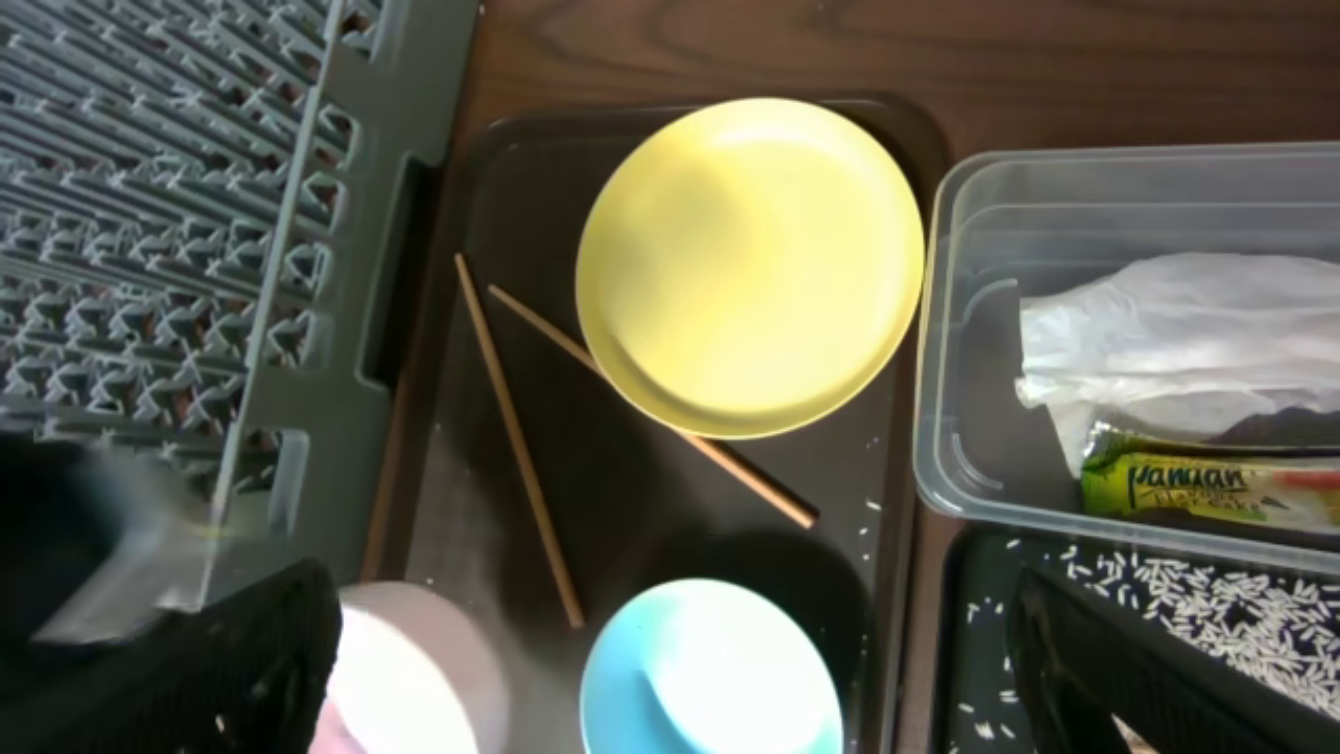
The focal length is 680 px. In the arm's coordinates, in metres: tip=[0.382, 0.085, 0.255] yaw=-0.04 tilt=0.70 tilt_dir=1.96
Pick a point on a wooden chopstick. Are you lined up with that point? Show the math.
Wooden chopstick: pixel (704, 447)
Spot straight below the gripper: (839, 544)
Error right in the image ≈ -0.067 m
Error up in the image ≈ 0.049 m
Image right, in the arm's axes = (cos(yaw), sin(yaw)) = (cos(-0.04), sin(-0.04)) = (0.999, -0.040)
Image up, in the arm's axes = (-sin(yaw), cos(yaw)) = (0.040, 0.999)
Move = error right · image right + error up · image up = -0.067 · (0.999, -0.040) + 0.049 · (0.040, 0.999) = (-0.065, 0.052) m
Target = tip + move = (0.382, 0.085) + (-0.065, 0.052) = (0.317, 0.137) m
Distance to move = √((-0.065)² + 0.052²) = 0.083 m
Lined up (within 0.02 m)? 0.083 ≥ 0.02, so no
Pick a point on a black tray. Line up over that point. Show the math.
Black tray: pixel (658, 520)
Spot straight below the gripper: (839, 544)
Error right in the image ≈ -0.095 m
Error up in the image ≈ 0.011 m
Image right, in the arm's axes = (cos(yaw), sin(yaw)) = (cos(-0.04), sin(-0.04)) = (0.999, -0.040)
Image up, in the arm's axes = (-sin(yaw), cos(yaw)) = (0.040, 0.999)
Move = error right · image right + error up · image up = -0.095 · (0.999, -0.040) + 0.011 · (0.040, 0.999) = (-0.094, 0.015) m
Target = tip + move = (0.382, 0.085) + (-0.094, 0.015) = (0.288, 0.100) m
Distance to move = √((-0.094)² + 0.015²) = 0.095 m
Lined up before the move (within 0.02 m)? 0.095 ≥ 0.02, so no
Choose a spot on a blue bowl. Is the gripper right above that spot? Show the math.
Blue bowl: pixel (704, 679)
Spot straight below the gripper: (839, 544)
Error right in the image ≈ -0.068 m
Error up in the image ≈ -0.068 m
Image right, in the arm's axes = (cos(yaw), sin(yaw)) = (cos(-0.04), sin(-0.04)) = (0.999, -0.040)
Image up, in the arm's axes = (-sin(yaw), cos(yaw)) = (0.040, 0.999)
Move = error right · image right + error up · image up = -0.068 · (0.999, -0.040) + (-0.068) · (0.040, 0.999) = (-0.071, -0.065) m
Target = tip + move = (0.382, 0.085) + (-0.071, -0.065) = (0.311, 0.020) m
Distance to move = √((-0.071)² + (-0.065)²) = 0.096 m
Lined up (within 0.02 m)? 0.096 ≥ 0.02, so no
